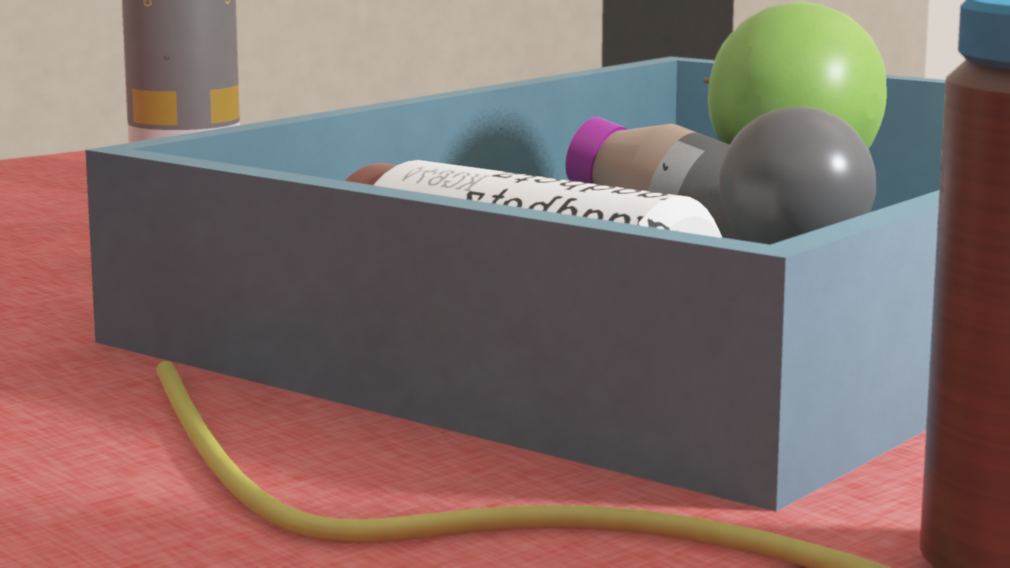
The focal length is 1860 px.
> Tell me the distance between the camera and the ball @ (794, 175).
65.3 centimetres
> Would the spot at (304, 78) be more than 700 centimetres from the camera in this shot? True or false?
False
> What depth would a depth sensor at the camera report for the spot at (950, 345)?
46.3 centimetres
